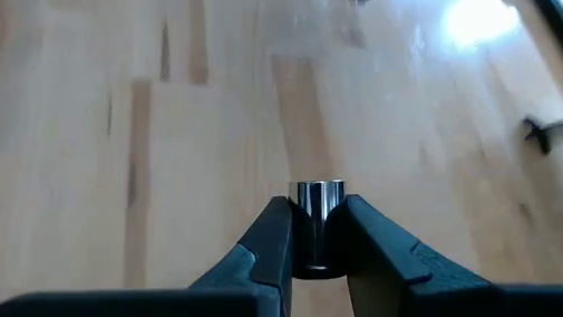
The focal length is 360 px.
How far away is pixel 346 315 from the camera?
0.619 ft

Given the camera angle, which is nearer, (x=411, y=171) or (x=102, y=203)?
(x=102, y=203)

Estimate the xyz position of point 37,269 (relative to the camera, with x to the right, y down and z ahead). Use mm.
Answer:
(-99, 45, 146)

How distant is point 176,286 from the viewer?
16.3 centimetres

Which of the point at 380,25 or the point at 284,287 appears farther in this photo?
the point at 380,25

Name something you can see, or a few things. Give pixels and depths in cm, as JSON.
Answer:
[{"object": "small silver socket", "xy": [319, 197], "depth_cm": 9.6}]

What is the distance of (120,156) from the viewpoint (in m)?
0.177

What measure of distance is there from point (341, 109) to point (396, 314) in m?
0.198

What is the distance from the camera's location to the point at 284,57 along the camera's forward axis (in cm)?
24.9

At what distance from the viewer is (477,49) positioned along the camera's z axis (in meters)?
0.358

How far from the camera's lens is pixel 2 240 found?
14.5 centimetres

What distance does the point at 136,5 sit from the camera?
0.219 metres

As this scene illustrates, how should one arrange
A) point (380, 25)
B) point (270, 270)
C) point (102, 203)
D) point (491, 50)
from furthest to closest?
point (491, 50), point (380, 25), point (102, 203), point (270, 270)

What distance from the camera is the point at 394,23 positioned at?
0.319 meters

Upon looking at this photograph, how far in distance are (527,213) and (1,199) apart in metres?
0.339

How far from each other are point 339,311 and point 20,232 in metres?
0.152

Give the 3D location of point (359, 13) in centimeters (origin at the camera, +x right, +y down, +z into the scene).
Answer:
(6.7, -12.4, 30.5)

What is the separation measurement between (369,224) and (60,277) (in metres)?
0.132
